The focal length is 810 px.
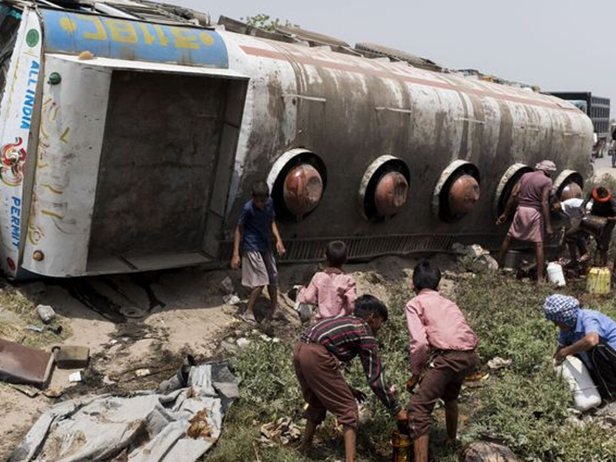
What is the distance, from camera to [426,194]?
11.2 metres

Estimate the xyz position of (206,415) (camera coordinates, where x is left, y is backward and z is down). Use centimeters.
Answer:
(73, -580, 132)

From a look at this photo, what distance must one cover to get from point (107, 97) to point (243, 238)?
6.65 feet

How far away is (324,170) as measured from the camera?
30.6ft

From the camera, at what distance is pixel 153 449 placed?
5.33m

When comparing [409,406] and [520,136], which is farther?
[520,136]

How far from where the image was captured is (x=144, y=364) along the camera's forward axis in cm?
703

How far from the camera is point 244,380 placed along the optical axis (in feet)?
21.0

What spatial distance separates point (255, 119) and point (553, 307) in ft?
12.6

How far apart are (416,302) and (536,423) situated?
1240 millimetres

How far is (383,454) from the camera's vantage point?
576 cm

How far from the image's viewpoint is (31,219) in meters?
7.44

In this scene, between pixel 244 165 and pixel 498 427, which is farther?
pixel 244 165

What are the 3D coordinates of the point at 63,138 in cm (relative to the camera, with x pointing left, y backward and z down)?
(220, -721, -83)

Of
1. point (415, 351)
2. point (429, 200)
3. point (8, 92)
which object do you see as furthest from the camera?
point (429, 200)

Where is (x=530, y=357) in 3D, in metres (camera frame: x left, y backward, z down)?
(-1.90, -7.05, 1.08)

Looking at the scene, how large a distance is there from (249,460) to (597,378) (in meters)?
2.76

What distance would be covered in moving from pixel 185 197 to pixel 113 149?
1.11 meters

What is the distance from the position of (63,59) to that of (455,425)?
450 centimetres

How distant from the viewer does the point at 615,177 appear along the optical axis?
27.7 m

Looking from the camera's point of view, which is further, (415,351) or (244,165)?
(244,165)

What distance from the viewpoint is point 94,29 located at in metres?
7.48

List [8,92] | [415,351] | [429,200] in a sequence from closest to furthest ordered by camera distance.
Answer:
[415,351] → [8,92] → [429,200]
